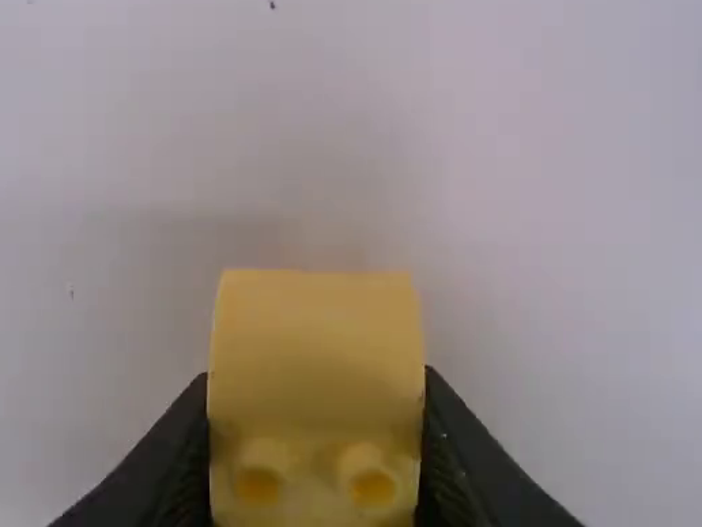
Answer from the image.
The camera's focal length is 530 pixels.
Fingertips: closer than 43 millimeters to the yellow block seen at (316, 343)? Yes.
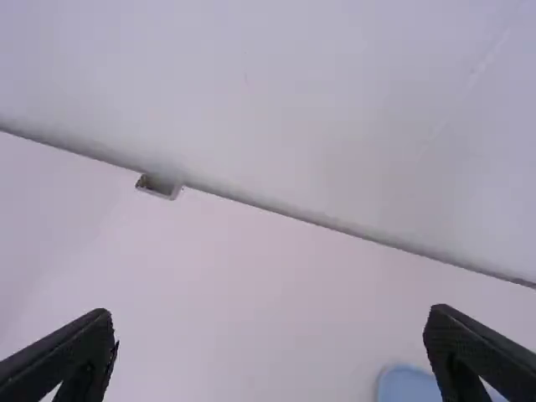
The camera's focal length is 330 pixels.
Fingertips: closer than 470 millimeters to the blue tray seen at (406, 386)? Yes.
